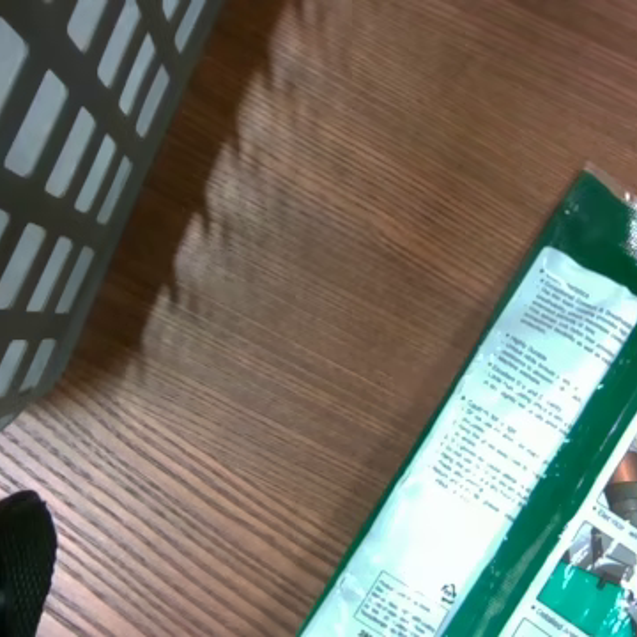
Judged from the camera's view, is the sentence 'the pack at (632, 386) is not on the gripper's left' false or true?
true
If the pack at (632, 386) were nudged toward the picture's centre line, which way would it travel, right or left?
left
